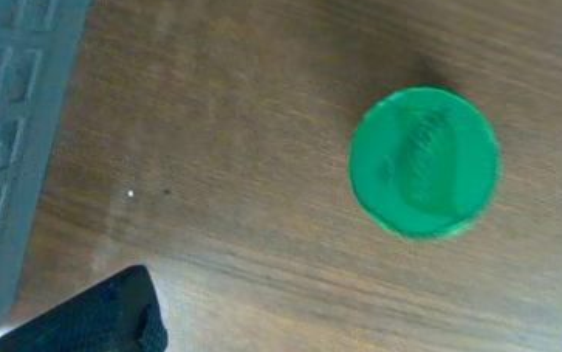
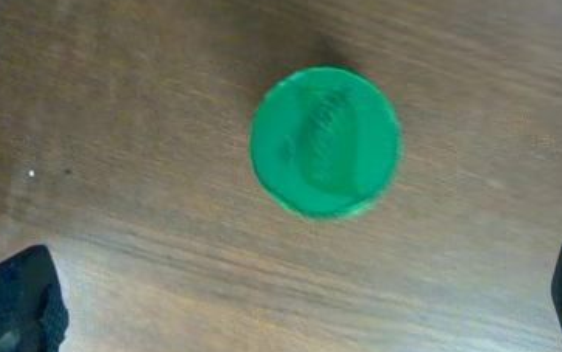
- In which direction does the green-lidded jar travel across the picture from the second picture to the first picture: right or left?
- right
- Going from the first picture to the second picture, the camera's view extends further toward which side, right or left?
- right
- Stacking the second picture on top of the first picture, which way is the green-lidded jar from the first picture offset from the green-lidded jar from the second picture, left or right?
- right
